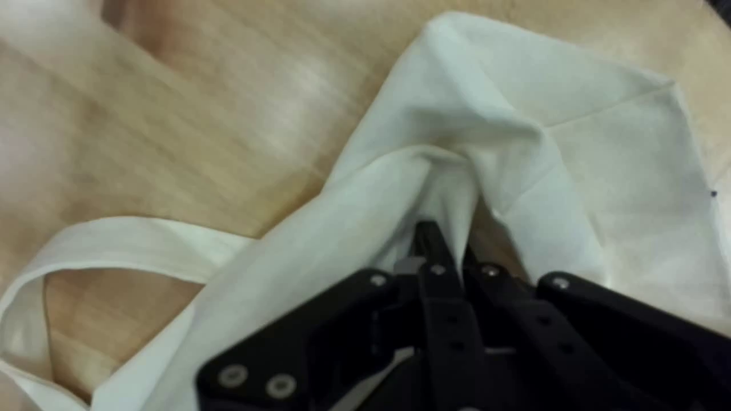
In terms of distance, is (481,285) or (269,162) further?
(269,162)

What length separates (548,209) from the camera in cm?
15.4

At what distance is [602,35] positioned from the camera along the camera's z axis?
5.66 inches

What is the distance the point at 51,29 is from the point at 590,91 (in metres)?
0.19

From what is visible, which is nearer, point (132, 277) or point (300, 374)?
point (300, 374)

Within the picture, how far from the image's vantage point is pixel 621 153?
6.26 inches

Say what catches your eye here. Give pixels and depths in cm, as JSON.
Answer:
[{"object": "strap", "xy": [137, 240], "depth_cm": 17.1}, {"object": "bag", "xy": [348, 210], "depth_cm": 15.9}]

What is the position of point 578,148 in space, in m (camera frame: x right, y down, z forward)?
(0.081, -0.022, 0.160)

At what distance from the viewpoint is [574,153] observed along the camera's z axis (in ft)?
0.53

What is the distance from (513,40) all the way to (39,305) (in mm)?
225

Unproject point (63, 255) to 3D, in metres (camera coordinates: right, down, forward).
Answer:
(-0.123, 0.020, 0.170)

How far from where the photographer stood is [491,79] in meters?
0.15

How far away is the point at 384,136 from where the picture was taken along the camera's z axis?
15.3 centimetres

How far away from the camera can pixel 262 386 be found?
0.268 feet

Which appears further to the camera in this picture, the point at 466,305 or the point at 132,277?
the point at 132,277

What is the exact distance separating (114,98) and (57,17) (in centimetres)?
3.0

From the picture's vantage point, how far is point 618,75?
0.15 meters
